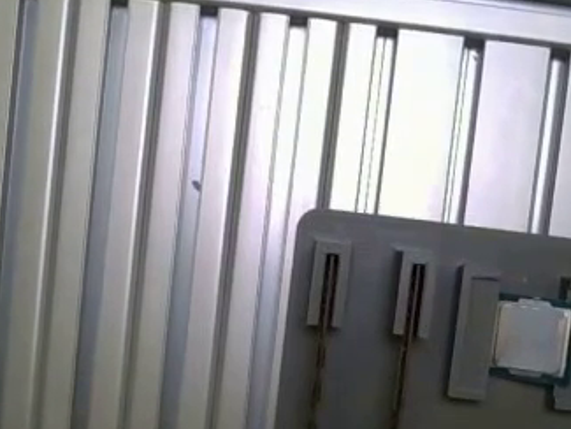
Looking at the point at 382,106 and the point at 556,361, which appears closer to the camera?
the point at 556,361

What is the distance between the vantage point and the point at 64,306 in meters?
0.31

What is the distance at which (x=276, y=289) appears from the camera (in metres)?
0.31

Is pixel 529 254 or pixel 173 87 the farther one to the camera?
pixel 173 87

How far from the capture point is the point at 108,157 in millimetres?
319

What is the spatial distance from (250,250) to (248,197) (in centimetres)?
2.3

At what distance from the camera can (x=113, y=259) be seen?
1.032 ft

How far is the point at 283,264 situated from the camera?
1.018 ft

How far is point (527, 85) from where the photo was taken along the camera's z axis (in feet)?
1.02

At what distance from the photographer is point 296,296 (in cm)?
30.3

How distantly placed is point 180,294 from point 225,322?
0.02 meters

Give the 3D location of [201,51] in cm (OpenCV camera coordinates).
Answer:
(-3.7, -7.1, 32.2)

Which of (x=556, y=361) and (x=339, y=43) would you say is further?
(x=339, y=43)

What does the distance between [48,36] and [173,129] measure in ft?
0.22

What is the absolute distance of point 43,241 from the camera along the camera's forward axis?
317mm

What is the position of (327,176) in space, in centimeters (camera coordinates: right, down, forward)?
(1.9, -1.6, 31.3)

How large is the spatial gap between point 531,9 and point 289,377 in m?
0.20

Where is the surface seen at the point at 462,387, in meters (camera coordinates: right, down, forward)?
(0.076, 0.074, 0.289)

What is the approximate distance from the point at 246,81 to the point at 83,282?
11.5 cm

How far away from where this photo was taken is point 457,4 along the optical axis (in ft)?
1.04

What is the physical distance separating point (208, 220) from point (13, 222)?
0.09 metres
